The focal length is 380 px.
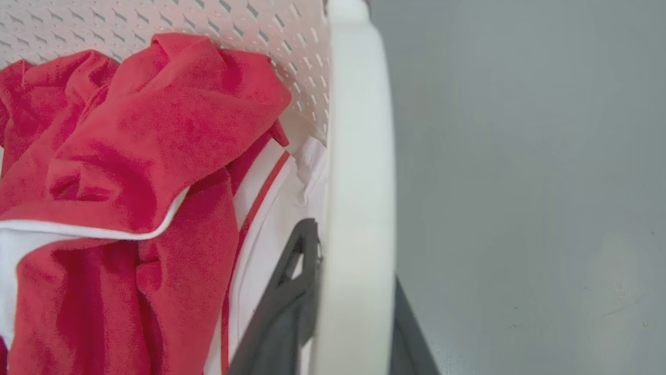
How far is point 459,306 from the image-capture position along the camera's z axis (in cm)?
34.5

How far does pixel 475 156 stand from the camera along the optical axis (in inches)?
13.43

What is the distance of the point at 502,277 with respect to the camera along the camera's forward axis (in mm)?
338

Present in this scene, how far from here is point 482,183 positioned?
0.338 m

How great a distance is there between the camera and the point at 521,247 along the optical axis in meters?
0.336

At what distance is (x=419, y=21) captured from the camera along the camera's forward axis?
385 millimetres

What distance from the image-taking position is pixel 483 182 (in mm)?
339
